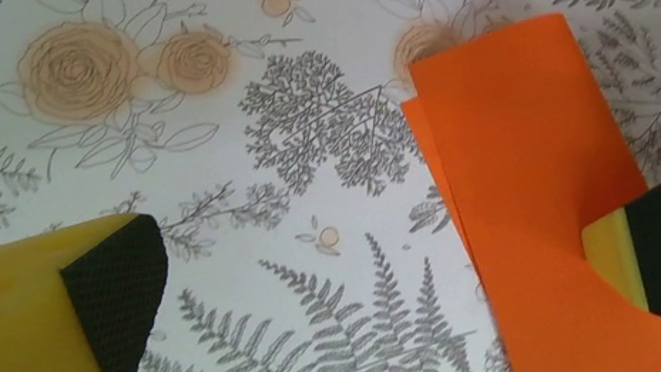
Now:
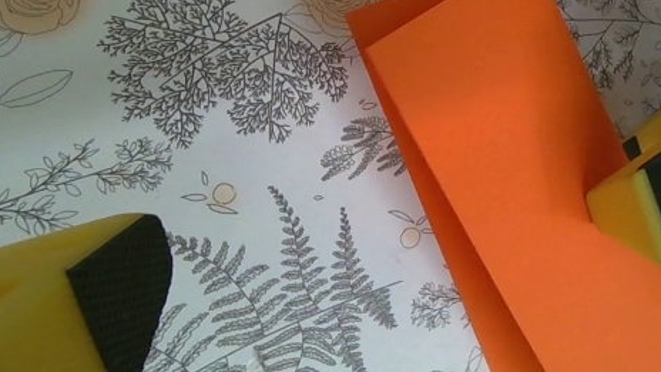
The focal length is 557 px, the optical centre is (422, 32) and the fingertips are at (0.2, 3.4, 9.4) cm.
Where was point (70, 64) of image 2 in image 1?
[217, 119]
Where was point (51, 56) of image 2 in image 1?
[204, 112]
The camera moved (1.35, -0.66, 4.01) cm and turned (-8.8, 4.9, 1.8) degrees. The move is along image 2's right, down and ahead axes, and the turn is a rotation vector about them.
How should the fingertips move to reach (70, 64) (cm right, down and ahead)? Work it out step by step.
Match in image 1: (217, 119)
Lens distortion: small
With the camera's turn undone = (217, 119) rotated by (8.8, -4.9, -1.8) degrees = (166, 42)
Parallax in x = 166 - 70 = 96 px
Pixels from centre = 166 - 422 = -256 px
Depth = (focal length × move right - pixels from centre × move ahead) / parallax = (557 × 1.35 - (-256) × 4.01) / 96 = (751.95 - (-1026.56)) / 96 = 1778.51 / 96 = 18.5 cm
Right of the camera = (x - centre x) × depth / focal length = (70 - 422) × 18.5 / 557 = -11.7 cm
Down from the camera = (y - centre y) × depth / focal length = (64 - 32) × 18.5 / 557 = 1.1 cm
Offset = (right, down, depth) - fingertips = (-11.7, 1.1, 18.5) - (0.2, 3.4, 9.4) = (-11.9, -2.3, 9.1) cm
Would closing now pinch that exact spot? no
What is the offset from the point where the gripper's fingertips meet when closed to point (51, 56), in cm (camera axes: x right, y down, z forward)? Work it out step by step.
Match in image 1: (204, 112)
Lens distortion: small
With the camera's turn undone = (204, 112) rotated by (8.8, -4.9, -1.8) degrees = (151, 35)
Parallax in x = 151 - 51 = 100 px
Pixels from centre = 151 - 422 = -271 px
Depth = (focal length × move right - pixels from centre × move ahead) / parallax = (557 × 1.35 - (-271) × 4.01) / 100 = (751.95 - (-1086.71)) / 100 = 1838.66 / 100 = 18.4 cm
Right of the camera = (x - centre x) × depth / focal length = (51 - 422) × 18.4 / 557 = -12.3 cm
Down from the camera = (y - centre y) × depth / focal length = (56 - 32) × 18.4 / 557 = 0.8 cm
Offset = (right, down, depth) - fingertips = (-12.3, 0.8, 18.4) - (0.2, 3.4, 9.4) = (-12.5, -2.6, 9.0) cm
Would closing now pinch that exact spot? no
